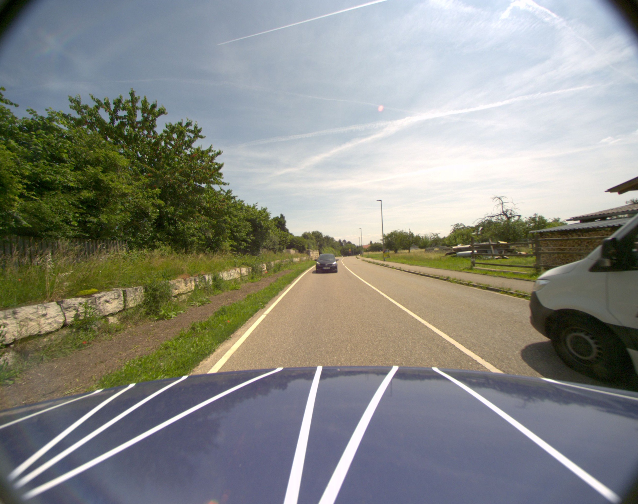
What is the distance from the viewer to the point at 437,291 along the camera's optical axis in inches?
346

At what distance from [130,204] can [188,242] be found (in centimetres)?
275

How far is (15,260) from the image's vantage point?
16.2 feet

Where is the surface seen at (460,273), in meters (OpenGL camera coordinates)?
(7.80, -1.03, -12.46)

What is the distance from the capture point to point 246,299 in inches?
328

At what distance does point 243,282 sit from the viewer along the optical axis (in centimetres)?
1278

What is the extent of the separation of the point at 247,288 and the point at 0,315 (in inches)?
324

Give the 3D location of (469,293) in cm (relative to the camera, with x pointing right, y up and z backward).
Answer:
(546, -143, -819)

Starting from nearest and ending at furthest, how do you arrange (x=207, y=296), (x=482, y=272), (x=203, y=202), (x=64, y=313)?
(x=64, y=313) → (x=207, y=296) → (x=482, y=272) → (x=203, y=202)

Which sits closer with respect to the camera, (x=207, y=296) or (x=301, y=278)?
(x=207, y=296)

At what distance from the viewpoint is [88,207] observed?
7344 mm

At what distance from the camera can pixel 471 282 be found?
9.67 m

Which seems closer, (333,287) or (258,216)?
(333,287)

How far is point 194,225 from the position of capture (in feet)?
36.2

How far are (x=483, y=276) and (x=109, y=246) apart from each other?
15.2 m

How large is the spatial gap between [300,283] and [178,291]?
6171mm

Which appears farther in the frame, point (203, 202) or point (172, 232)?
point (203, 202)

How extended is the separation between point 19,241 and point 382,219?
29.1 meters

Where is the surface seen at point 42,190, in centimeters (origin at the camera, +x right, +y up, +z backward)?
(-746, 171, -603)

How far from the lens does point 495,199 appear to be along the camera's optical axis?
26.6 m

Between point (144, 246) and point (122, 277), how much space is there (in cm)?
370

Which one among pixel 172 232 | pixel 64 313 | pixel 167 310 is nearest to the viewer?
pixel 64 313

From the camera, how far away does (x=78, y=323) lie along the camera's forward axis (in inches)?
173
